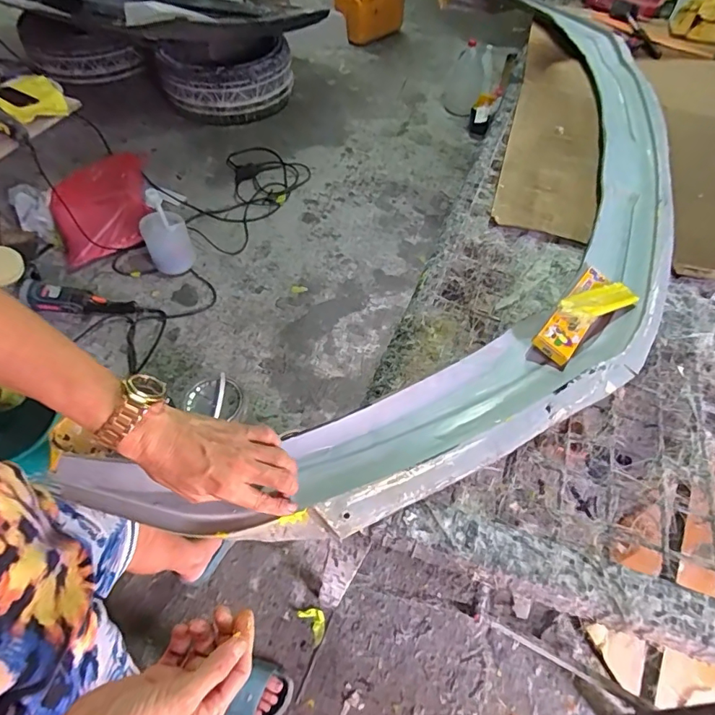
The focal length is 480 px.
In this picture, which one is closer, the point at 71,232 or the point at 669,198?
the point at 669,198

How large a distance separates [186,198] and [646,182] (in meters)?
1.786

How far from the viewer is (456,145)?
2286mm

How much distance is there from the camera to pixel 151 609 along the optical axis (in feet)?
3.835

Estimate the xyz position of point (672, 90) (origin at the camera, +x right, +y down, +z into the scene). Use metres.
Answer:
(0.782, -0.662, 1.155)

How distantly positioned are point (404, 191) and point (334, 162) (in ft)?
1.235

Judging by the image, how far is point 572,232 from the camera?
802 mm

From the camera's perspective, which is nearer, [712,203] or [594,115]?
[712,203]

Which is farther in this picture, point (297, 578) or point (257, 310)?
point (257, 310)

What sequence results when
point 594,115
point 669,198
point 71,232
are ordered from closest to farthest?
point 669,198
point 594,115
point 71,232

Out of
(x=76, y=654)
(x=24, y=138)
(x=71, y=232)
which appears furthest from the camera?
(x=71, y=232)

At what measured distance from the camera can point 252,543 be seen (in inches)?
49.69

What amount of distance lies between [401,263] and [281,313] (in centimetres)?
50.0

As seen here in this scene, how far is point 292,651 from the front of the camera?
1.114 meters

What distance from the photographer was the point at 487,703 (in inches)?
40.91

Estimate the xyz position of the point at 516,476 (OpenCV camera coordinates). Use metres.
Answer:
(0.180, 0.134, 0.525)

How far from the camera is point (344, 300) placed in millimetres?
1734

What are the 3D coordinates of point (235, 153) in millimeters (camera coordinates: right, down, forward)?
(-557, -934, 2233)

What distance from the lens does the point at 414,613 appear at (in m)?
1.148

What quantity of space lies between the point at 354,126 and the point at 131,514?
93.23 inches

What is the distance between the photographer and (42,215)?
191.1 centimetres

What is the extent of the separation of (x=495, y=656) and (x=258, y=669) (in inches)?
21.54

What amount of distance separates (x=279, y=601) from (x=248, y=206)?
153.3cm
